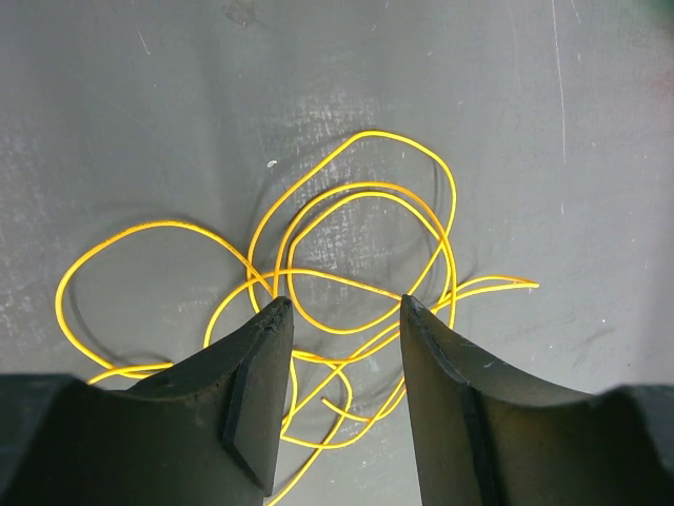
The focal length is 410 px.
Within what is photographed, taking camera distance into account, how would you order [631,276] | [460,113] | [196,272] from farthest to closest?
[631,276] > [460,113] > [196,272]

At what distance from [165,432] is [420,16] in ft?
0.609

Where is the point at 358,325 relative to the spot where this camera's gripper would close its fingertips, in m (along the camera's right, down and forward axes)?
(0.007, 0.018, 0.063)

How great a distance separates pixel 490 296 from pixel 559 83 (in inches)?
4.89

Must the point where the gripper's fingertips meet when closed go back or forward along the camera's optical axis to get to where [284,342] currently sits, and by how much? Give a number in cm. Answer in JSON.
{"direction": "back", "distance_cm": 1.9}

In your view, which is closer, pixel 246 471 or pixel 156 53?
pixel 246 471

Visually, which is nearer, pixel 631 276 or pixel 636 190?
pixel 636 190

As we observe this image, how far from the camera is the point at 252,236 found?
174 mm

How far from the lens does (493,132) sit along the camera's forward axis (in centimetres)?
21.1

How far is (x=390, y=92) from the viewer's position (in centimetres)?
18.1

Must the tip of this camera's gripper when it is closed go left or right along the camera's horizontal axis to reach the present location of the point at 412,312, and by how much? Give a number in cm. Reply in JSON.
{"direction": "right", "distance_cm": 2.0}

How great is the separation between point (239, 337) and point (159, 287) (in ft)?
0.259

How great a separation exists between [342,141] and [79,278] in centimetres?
11.7

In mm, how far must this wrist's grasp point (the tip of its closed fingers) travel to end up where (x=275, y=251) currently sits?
48

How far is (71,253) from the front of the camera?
14.7 centimetres

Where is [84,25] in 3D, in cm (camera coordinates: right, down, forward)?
(-8.2, -7.3, 13.0)

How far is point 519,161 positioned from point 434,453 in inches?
7.16

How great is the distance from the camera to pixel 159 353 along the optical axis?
17.2 cm

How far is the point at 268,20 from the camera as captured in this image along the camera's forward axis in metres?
0.152

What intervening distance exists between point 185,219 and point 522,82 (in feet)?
0.585

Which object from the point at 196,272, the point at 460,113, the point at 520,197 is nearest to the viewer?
the point at 196,272

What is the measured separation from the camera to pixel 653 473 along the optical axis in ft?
0.102

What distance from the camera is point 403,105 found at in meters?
0.186

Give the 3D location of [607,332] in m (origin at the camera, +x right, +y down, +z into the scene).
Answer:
(0.205, 0.061, 0.316)

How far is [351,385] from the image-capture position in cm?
22.2

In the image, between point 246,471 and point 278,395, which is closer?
point 246,471

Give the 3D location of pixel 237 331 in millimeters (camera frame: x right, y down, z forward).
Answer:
(-27, 20, 107)
